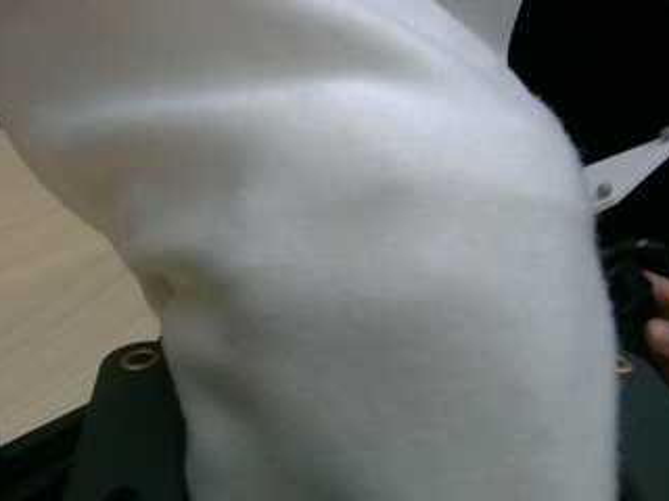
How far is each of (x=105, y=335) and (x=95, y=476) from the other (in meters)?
0.213

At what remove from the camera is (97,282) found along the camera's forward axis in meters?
0.277

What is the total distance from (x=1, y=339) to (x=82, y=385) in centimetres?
5.3

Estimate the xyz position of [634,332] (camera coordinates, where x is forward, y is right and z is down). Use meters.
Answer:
(0.242, 0.154, 0.043)

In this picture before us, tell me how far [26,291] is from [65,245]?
0.172 ft

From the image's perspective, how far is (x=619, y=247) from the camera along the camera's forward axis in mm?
238

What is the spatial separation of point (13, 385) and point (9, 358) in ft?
0.059

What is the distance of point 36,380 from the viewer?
0.209 meters

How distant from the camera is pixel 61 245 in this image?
0.299 m

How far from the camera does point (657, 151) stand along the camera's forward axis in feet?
0.802

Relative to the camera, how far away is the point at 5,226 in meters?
0.298

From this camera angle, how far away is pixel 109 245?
31.4cm

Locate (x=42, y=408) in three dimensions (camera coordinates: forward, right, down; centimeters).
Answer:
(19.9, -13.4, 7.3)

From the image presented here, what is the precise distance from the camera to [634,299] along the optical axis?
0.792 feet

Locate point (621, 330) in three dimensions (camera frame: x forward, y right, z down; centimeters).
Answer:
(24.3, 14.8, 4.2)

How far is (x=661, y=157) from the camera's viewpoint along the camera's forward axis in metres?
0.240

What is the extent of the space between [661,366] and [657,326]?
2.6 centimetres
